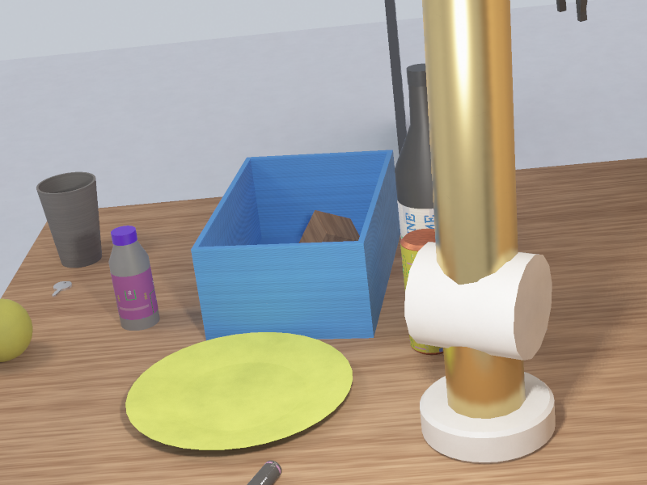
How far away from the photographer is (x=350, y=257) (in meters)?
1.428

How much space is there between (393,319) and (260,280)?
168 mm

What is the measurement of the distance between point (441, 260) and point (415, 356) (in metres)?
0.262

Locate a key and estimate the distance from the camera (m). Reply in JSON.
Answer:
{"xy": [61, 287], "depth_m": 1.687}

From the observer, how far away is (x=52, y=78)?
18.602 ft

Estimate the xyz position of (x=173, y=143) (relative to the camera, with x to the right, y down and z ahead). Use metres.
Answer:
(-0.547, -0.362, 4.647)

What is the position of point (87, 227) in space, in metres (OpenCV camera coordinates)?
(-0.320, -0.020, 1.728)

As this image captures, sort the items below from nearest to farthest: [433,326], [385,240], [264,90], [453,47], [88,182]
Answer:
[453,47]
[433,326]
[385,240]
[88,182]
[264,90]

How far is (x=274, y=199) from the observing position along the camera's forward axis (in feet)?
5.701

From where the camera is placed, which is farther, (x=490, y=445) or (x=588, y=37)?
(x=588, y=37)

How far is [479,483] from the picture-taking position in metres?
1.182

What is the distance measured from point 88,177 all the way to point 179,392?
47.1 centimetres

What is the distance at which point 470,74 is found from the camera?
3.586ft

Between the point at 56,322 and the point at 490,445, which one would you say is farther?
the point at 56,322

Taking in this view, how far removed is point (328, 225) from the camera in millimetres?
1531

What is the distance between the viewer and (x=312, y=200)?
172.9 centimetres

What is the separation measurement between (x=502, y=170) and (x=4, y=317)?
2.141ft

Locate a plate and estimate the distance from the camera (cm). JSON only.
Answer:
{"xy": [238, 390], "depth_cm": 138.2}

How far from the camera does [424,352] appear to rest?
1.411m
